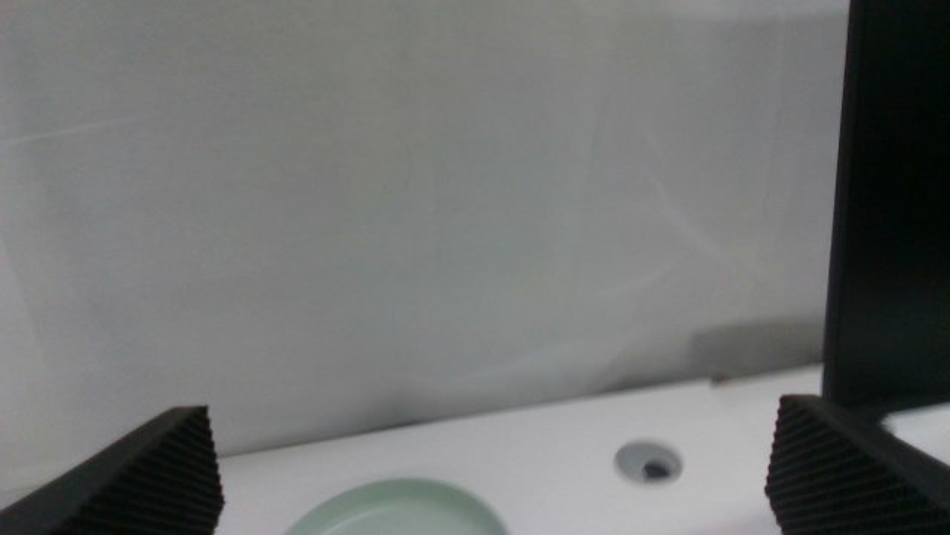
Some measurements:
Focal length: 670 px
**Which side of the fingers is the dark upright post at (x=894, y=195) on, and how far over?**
Maybe 9.7 inches to the right.

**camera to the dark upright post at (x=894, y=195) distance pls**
16.0 inches or so.

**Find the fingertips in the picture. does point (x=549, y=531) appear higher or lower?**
In the picture, point (x=549, y=531) appears lower than the fingertips.

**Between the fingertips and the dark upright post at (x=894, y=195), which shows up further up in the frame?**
The dark upright post at (x=894, y=195) is further up in the frame.

